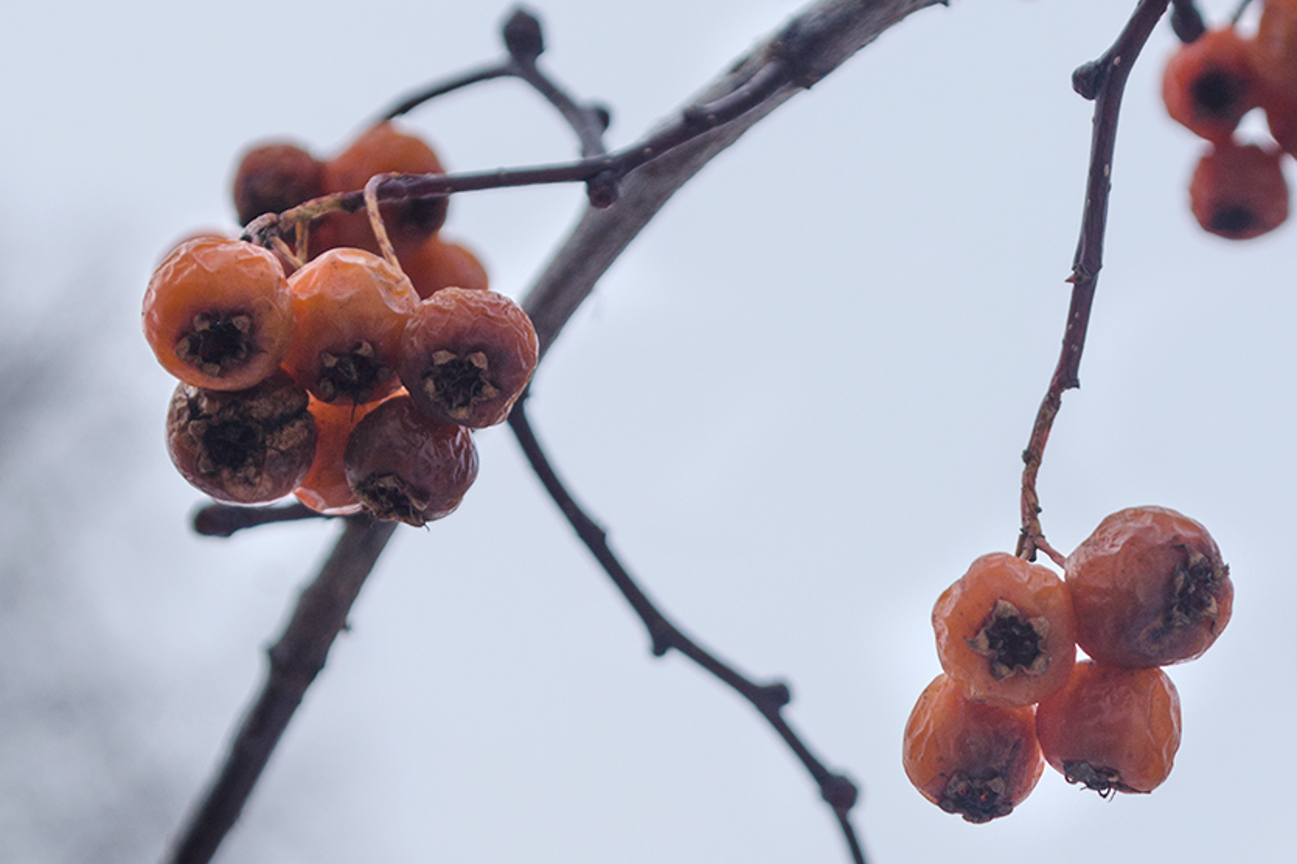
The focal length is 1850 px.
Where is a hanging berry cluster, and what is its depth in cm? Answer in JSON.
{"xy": [334, 342], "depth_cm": 11.6}
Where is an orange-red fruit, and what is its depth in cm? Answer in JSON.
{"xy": [1148, 589], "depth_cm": 11.5}
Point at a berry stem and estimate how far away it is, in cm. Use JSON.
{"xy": [1114, 84], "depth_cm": 11.7}
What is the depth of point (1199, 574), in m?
0.12
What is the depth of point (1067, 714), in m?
0.12
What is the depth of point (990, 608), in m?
0.12
